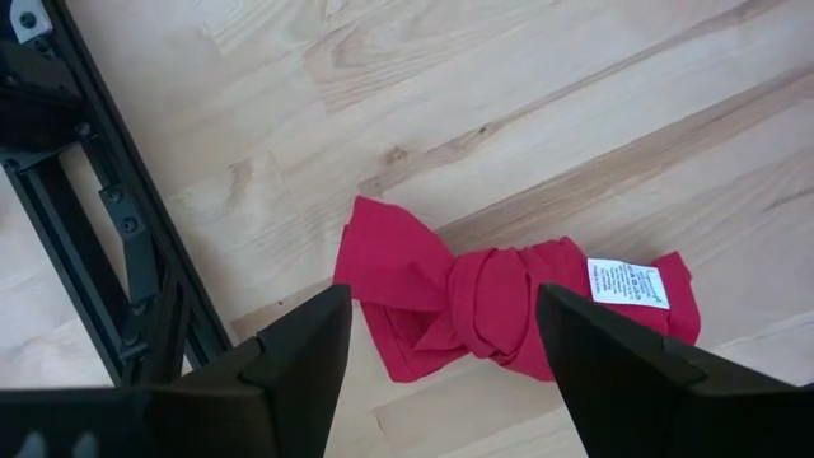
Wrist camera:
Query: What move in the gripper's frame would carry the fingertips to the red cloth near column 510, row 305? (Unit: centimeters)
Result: 4.3 to the right, then 5.6 down, then 9.7 forward
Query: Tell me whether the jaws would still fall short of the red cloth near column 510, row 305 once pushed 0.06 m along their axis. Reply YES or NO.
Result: YES
